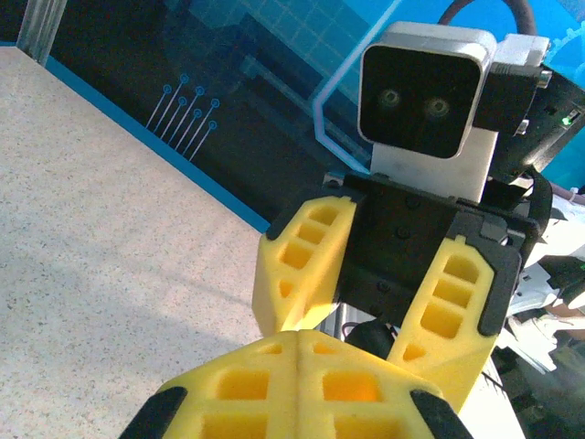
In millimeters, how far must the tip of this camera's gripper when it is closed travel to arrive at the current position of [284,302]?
23

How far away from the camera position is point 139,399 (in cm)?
35.4

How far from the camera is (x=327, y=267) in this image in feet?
0.444

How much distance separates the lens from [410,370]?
9.7 cm

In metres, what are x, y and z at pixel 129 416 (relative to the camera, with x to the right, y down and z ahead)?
(-0.156, 0.189, 0.337)

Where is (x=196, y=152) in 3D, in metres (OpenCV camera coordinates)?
(-0.199, -0.138, 0.736)

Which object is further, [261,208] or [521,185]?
[261,208]

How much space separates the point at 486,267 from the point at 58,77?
2.659ft

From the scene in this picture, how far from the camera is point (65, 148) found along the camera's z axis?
535mm

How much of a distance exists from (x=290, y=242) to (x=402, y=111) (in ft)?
0.221

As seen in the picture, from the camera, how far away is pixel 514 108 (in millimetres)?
122

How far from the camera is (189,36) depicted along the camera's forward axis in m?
0.644

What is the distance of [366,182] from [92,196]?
467 millimetres

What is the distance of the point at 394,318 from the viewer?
0.172 meters

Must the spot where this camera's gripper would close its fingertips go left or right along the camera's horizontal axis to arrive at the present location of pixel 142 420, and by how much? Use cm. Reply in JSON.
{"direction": "left", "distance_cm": 2.4}

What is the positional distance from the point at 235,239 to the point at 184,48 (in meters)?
0.366

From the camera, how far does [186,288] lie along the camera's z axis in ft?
1.618

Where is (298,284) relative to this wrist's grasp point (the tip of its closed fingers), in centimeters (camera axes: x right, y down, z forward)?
(0.1, -1.2, 2.6)

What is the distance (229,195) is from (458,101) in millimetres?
658

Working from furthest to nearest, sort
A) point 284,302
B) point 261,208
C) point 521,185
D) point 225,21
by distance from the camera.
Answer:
point 261,208 → point 225,21 → point 521,185 → point 284,302

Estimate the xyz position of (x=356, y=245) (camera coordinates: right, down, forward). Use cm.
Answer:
(3.1, 1.3, 17.0)

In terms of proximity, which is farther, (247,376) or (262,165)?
(262,165)

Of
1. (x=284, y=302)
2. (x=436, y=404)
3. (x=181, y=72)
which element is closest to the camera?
(x=436, y=404)

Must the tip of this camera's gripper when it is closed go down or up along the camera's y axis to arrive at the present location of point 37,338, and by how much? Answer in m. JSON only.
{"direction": "down", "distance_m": 0.080}

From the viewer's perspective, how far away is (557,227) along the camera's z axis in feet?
0.950

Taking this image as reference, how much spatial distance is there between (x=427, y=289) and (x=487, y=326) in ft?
0.065

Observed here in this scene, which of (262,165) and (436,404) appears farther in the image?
(262,165)
